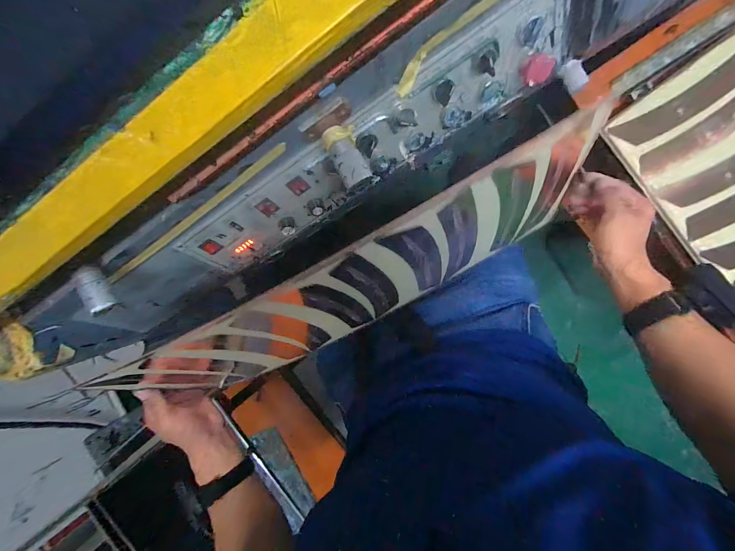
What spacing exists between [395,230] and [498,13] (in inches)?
11.41

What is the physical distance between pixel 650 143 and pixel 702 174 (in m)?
0.091

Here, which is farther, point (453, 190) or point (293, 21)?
point (453, 190)

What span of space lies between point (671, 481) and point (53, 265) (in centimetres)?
56.8

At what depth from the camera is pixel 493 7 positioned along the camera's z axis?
0.356 metres

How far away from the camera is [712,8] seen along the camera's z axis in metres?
0.498

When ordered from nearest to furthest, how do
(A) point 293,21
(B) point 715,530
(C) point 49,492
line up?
(A) point 293,21 → (B) point 715,530 → (C) point 49,492

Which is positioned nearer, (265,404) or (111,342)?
(111,342)

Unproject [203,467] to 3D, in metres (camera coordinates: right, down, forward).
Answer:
(-0.230, 0.269, 0.449)

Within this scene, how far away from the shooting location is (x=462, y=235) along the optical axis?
392 mm

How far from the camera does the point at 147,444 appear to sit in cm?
73.9

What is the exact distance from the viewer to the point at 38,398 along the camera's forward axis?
121.3 centimetres

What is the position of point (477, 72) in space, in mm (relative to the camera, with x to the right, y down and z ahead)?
(142, -264, 417)

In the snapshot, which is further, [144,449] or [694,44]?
[144,449]

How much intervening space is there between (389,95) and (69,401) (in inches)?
67.70

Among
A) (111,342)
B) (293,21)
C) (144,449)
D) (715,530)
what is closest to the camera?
(293,21)

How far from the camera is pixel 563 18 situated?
0.395 m

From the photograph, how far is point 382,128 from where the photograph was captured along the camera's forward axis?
43.8 cm

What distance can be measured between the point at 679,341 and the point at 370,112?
17.25 inches

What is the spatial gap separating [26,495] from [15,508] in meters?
0.037

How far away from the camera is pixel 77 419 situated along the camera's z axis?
53.63 inches

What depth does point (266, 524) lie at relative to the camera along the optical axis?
437mm

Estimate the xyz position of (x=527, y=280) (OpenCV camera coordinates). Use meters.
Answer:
(0.265, 0.008, 0.530)
